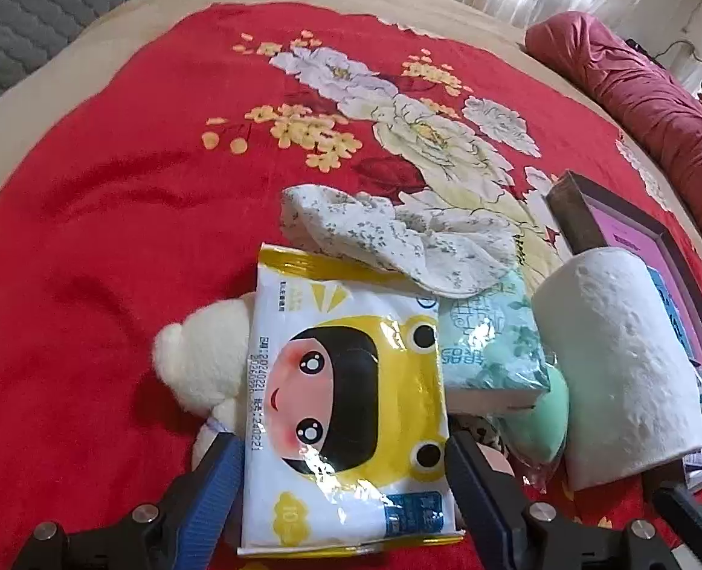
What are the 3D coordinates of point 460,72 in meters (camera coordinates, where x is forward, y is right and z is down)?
(0.474, 0.161, -0.324)

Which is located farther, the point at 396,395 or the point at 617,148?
the point at 617,148

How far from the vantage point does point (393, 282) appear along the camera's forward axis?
14.1 cm

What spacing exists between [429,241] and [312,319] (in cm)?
6.0

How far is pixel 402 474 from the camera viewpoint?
108 millimetres

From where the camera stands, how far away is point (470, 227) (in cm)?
17.3

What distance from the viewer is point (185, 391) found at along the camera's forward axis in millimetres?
117

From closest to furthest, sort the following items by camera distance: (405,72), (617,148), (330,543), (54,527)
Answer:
(54,527)
(330,543)
(405,72)
(617,148)

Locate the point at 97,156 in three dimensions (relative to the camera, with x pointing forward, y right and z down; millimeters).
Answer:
(204, -173, -97)

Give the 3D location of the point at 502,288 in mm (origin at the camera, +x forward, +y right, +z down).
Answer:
(157, 68, 0)

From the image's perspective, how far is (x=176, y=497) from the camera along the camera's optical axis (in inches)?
2.89

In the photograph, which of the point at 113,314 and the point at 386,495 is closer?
the point at 386,495

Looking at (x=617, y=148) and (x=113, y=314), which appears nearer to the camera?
(x=113, y=314)

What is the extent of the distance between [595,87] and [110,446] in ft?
4.12

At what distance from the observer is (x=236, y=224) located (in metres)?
0.20

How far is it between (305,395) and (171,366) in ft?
0.16

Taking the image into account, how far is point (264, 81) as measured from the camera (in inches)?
12.51

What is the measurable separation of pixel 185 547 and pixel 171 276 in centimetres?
13.8

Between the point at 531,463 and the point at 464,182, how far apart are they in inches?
8.71

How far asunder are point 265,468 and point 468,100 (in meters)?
0.47

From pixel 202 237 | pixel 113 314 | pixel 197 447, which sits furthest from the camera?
pixel 202 237

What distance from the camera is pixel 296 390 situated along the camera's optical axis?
0.384 ft

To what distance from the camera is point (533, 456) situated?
5.96 inches
